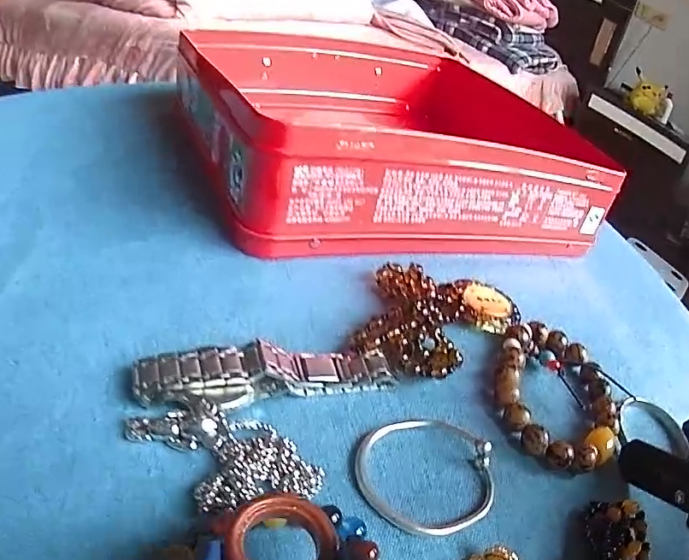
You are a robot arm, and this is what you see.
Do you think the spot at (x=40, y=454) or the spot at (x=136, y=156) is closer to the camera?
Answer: The spot at (x=40, y=454).
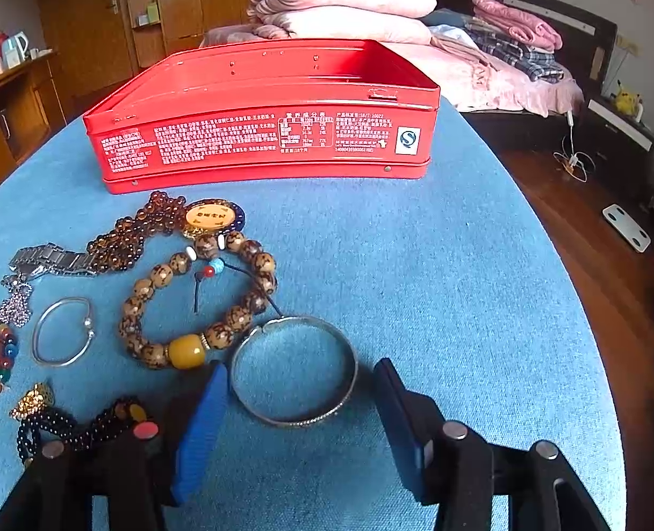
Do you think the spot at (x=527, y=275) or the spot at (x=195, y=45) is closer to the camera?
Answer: The spot at (x=527, y=275).
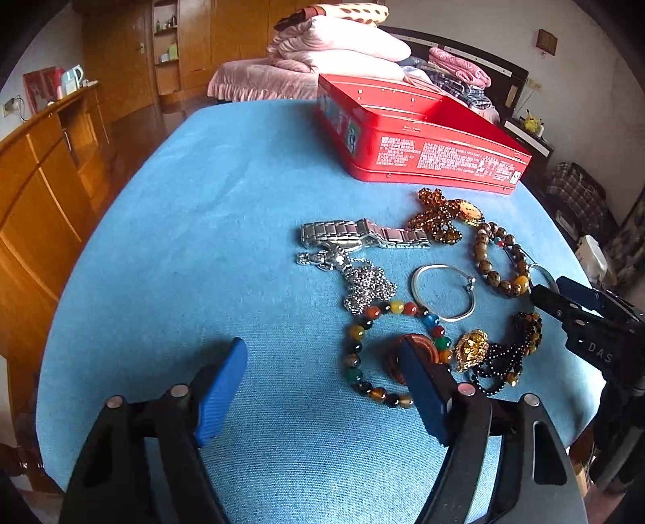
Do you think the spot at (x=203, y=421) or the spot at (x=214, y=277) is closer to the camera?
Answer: The spot at (x=203, y=421).
